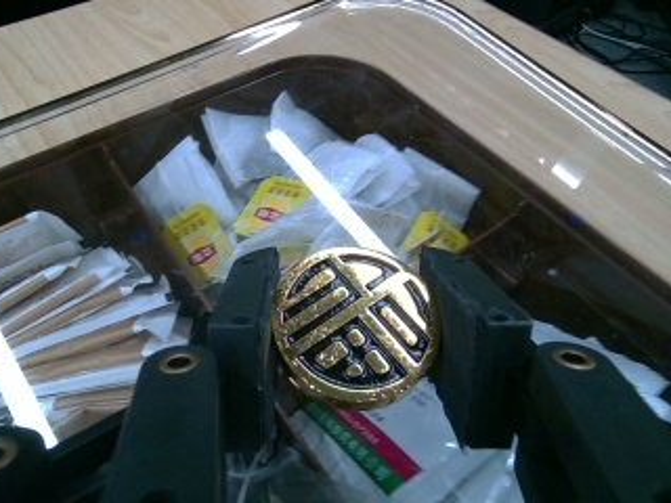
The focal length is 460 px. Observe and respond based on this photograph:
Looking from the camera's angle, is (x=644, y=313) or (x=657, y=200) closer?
(x=644, y=313)

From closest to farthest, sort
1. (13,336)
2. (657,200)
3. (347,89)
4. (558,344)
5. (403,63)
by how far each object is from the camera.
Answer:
(558,344), (13,336), (347,89), (657,200), (403,63)

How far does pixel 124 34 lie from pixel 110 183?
202 mm

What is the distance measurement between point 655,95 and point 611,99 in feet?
0.115

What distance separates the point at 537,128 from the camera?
0.992ft

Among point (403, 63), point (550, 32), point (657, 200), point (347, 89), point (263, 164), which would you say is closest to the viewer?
point (263, 164)

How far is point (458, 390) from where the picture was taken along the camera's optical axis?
82mm

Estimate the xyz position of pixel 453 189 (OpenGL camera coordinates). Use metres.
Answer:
(0.051, 0.027, -0.202)

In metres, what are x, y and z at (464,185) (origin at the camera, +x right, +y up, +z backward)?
(0.056, 0.029, -0.202)

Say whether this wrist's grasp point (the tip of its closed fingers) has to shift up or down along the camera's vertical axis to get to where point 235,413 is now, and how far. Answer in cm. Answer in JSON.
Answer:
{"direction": "down", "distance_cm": 2.0}

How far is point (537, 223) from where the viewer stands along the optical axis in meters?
0.183

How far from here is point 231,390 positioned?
73mm

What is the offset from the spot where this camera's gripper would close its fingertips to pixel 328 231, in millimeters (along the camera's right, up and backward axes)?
(-6, 14, -62)

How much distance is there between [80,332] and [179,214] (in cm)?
6.1

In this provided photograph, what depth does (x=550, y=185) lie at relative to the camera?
27.3 cm

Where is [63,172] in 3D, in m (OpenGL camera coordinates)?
(-0.111, 0.032, -0.180)

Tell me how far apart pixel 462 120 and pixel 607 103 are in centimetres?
10.8

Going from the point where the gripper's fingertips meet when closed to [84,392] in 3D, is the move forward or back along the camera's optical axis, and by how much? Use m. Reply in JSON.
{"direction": "forward", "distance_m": 0.020}

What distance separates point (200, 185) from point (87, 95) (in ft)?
0.541

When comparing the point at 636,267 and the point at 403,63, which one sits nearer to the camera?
the point at 636,267

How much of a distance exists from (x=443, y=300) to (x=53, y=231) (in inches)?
6.18

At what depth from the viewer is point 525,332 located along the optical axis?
0.074 meters

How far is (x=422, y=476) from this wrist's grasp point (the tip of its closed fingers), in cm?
6.5

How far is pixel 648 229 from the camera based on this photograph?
10.14 inches

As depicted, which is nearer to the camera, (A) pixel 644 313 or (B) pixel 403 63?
(A) pixel 644 313

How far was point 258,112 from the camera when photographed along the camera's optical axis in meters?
0.222

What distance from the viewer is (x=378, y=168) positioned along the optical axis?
0.639 feet
